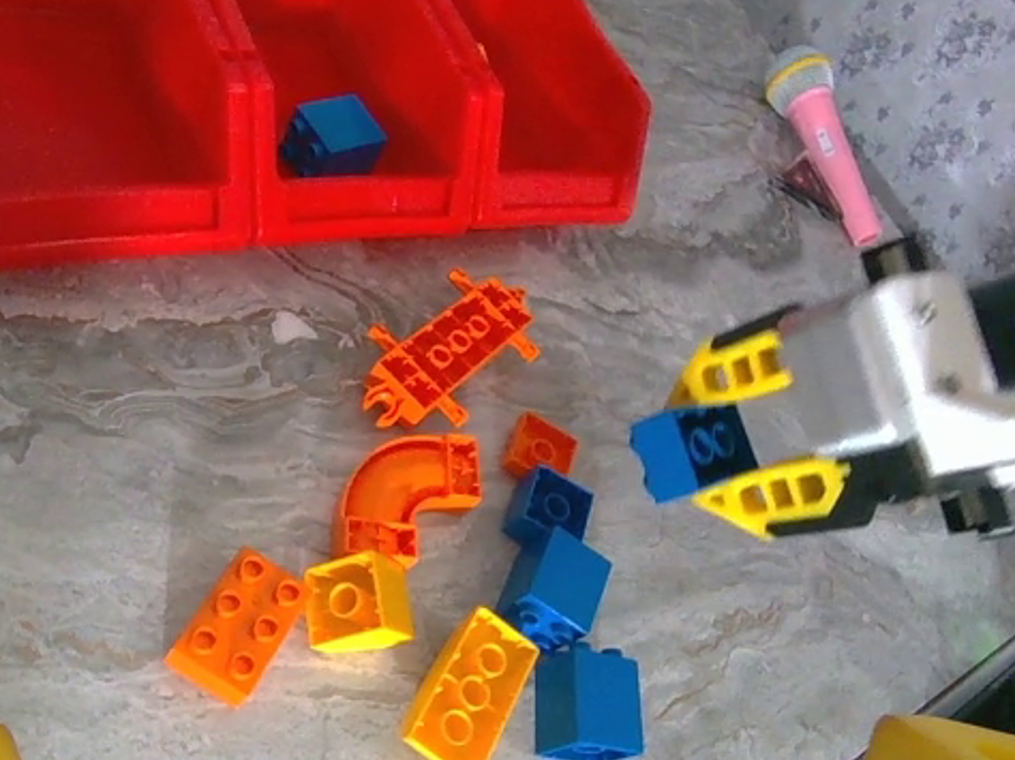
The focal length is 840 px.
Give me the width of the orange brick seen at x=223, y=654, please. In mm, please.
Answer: Best guess: 31 millimeters.
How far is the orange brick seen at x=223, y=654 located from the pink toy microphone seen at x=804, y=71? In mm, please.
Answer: Estimated: 659 millimeters.
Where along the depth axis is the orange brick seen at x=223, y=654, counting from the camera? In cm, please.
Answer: Estimated at 29.4 centimeters.
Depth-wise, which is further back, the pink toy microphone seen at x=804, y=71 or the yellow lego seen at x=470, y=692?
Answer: Probably the pink toy microphone.
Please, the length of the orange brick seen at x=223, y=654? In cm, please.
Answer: I'd guess 5.0 centimeters.
